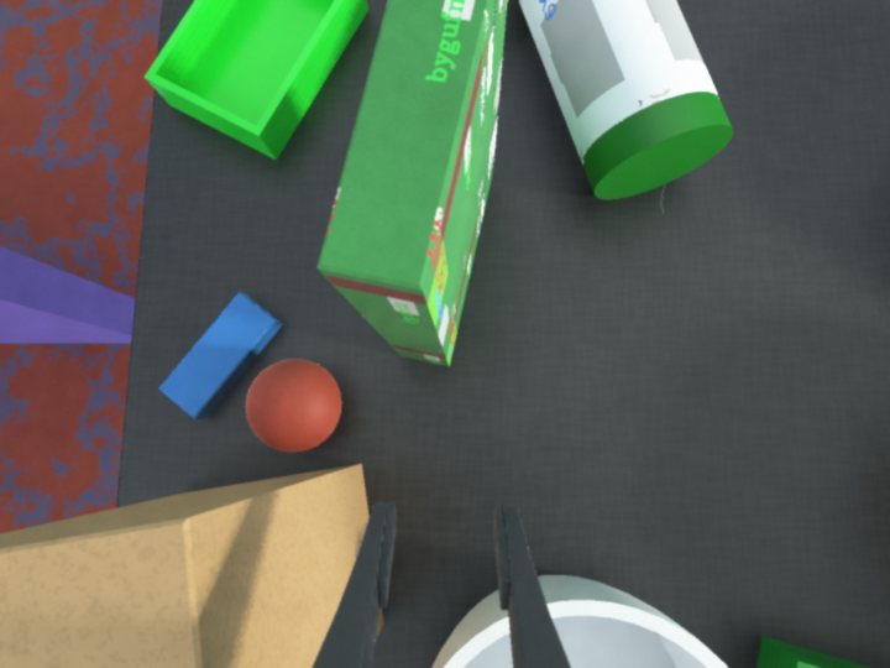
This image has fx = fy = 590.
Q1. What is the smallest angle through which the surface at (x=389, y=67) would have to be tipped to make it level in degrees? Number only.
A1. 0

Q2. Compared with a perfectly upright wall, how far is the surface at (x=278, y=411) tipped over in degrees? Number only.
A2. 80

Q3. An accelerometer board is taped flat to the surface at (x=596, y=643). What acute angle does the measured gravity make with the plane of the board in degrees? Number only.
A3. 90

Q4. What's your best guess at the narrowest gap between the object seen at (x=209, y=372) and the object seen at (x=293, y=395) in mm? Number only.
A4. 15

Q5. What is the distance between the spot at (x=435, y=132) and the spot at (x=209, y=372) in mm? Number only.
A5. 184

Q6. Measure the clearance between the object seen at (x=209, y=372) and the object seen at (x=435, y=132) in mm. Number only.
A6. 58

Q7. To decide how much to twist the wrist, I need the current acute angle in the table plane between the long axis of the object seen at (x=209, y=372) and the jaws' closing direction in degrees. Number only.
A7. 53

